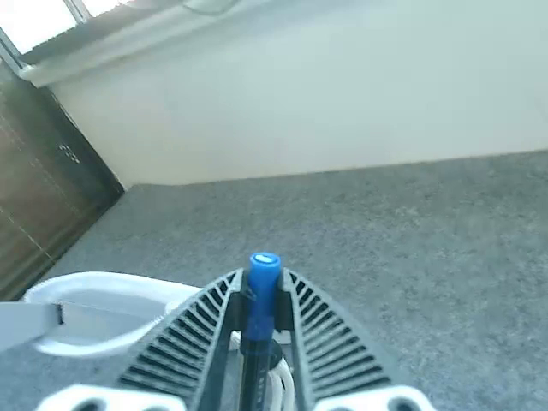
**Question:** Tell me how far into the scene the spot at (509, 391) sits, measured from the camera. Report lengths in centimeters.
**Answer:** 27 cm

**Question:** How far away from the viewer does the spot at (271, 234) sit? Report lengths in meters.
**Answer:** 0.50 m

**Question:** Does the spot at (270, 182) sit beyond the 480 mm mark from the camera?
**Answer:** Yes

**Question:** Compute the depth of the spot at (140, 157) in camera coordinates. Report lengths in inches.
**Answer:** 29 in

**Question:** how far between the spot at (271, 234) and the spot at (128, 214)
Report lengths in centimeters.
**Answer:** 34 cm

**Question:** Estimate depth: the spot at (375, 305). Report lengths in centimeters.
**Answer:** 36 cm

